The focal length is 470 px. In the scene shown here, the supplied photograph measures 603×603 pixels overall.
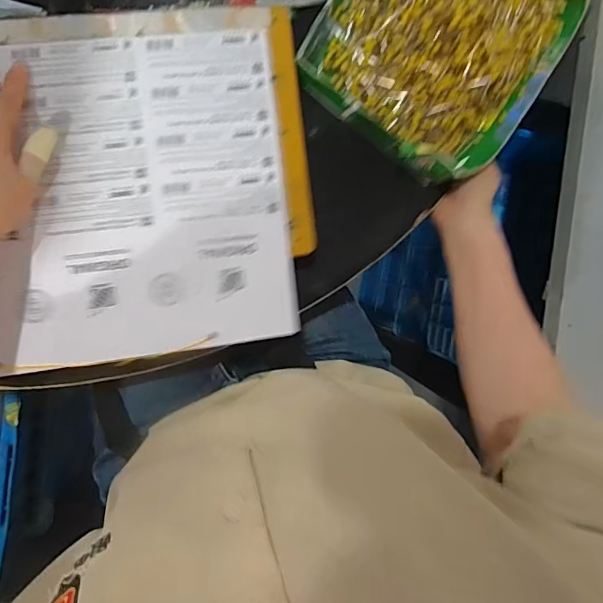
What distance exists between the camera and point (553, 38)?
445mm

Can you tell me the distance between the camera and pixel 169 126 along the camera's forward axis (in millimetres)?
371

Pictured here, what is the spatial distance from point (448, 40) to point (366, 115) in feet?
0.301

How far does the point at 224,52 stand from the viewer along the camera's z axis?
1.230ft

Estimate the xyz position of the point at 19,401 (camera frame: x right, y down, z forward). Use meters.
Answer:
(-0.333, 0.116, 0.538)

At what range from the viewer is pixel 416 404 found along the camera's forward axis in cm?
42.5

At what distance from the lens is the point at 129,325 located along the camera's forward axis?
0.386 m

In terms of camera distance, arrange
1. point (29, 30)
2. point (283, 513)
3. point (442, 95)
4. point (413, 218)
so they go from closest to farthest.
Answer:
point (283, 513)
point (29, 30)
point (442, 95)
point (413, 218)

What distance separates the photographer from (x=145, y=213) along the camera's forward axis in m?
0.377

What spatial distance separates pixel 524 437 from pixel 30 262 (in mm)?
378

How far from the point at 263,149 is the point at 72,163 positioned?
16.0cm

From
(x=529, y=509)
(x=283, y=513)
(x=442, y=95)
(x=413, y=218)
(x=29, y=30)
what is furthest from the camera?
(x=413, y=218)

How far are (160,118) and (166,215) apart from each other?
0.081m

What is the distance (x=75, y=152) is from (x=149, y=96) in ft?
0.252

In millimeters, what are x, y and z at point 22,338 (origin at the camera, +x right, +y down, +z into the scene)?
(-229, 30, 368)

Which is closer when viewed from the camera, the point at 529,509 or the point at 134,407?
the point at 529,509

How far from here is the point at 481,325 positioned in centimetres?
42.3

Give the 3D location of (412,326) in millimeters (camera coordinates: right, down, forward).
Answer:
(221, 43, 1014)

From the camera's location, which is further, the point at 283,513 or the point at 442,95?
the point at 442,95

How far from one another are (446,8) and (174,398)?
0.434 m

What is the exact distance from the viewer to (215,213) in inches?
15.29

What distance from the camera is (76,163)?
0.359m

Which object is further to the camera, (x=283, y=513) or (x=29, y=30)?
(x=29, y=30)
